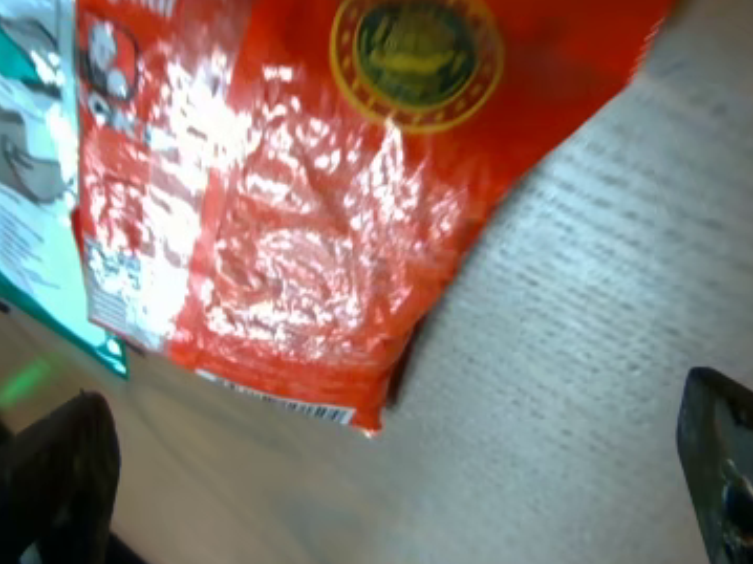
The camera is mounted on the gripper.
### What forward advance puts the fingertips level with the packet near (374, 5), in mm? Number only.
47

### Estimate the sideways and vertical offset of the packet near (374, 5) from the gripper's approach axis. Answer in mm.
1 left / 51 up

